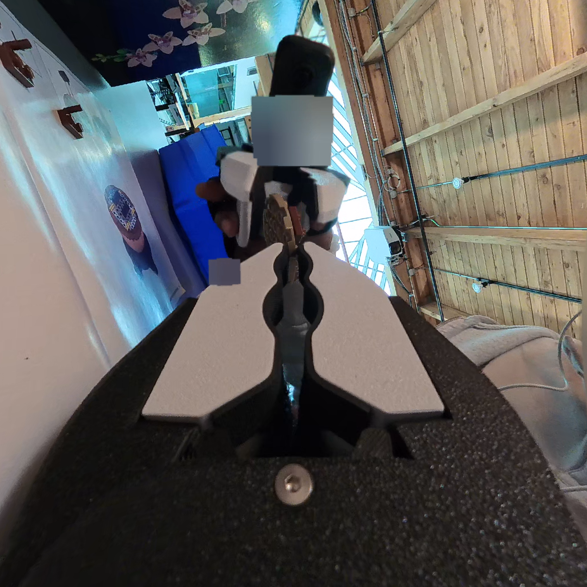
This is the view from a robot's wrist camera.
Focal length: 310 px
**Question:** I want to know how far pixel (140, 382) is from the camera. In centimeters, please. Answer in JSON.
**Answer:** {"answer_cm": 7.3}

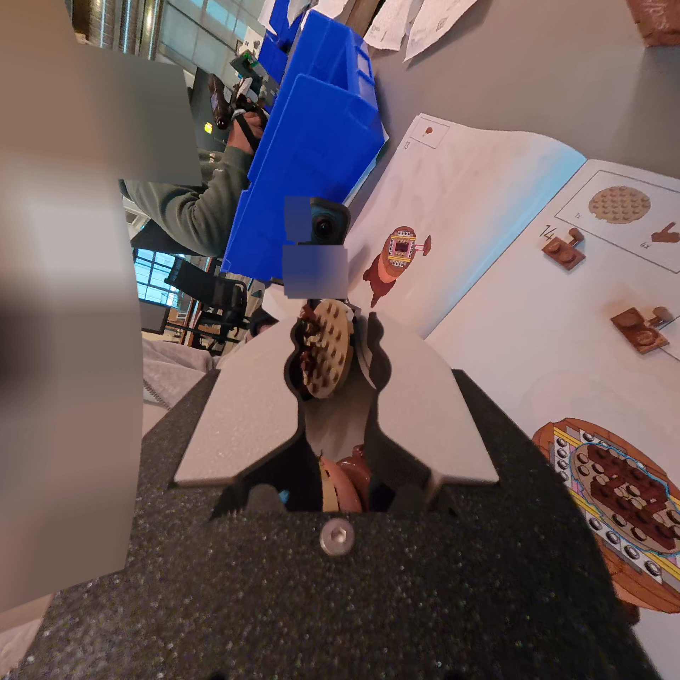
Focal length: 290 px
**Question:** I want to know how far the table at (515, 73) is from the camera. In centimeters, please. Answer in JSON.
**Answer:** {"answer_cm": 18.6}

